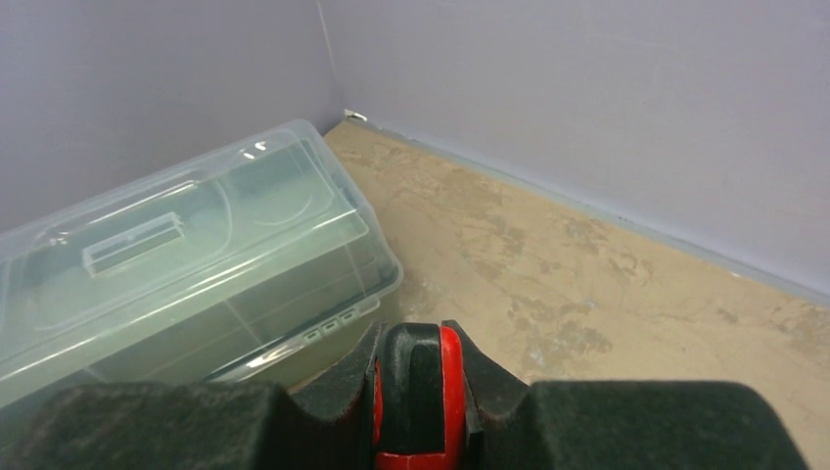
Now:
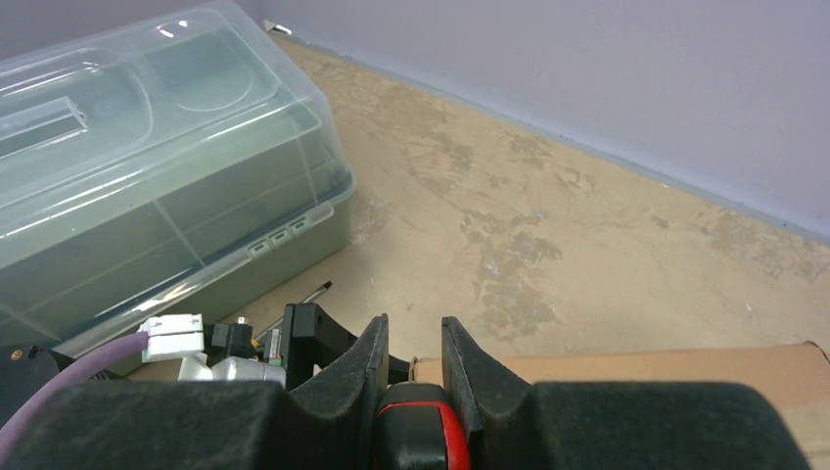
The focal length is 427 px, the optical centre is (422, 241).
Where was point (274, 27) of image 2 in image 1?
[352, 115]
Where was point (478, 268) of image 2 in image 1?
[522, 357]
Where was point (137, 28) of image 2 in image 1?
[228, 151]
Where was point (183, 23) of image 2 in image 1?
[261, 147]
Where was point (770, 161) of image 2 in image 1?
out of view
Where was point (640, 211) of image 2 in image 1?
[704, 303]
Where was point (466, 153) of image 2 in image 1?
[519, 236]
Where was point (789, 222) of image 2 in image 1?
out of view
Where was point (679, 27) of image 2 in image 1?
[736, 120]
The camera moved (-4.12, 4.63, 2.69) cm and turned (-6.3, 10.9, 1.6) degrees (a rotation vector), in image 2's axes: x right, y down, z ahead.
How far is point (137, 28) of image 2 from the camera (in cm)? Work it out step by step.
In image 1: (228, 151)
Lens distortion: small
Without the rotation = (228, 151) rotated by (6.3, -10.9, -1.6) degrees = (107, 94)
Disparity in y = 94 − 28 = 66 px
Pixels from centre = 94 − 241 = -147 px
Depth = (focal length × move down − pixels from centre × move ahead) ÷ disparity = (427 × 4.63 − (-147) × 2.69) ÷ 66 = (1977.01 − (-395.43)) ÷ 66 = 2372.44 ÷ 66 = 35.9 cm
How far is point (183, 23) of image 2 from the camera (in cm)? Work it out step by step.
In image 1: (261, 147)
Lens distortion: small
Without the rotation = (261, 147) rotated by (6.3, -10.9, -1.6) degrees = (149, 90)
Disparity in y = 90 − 23 = 67 px
Pixels from centre = 90 − 241 = -151 px
Depth = (focal length × move down − pixels from centre × move ahead) ÷ disparity = (427 × 4.63 − (-151) × 2.69) ÷ 67 = (1977.01 − (-406.19)) ÷ 67 = 2383.2 ÷ 67 = 35.6 cm
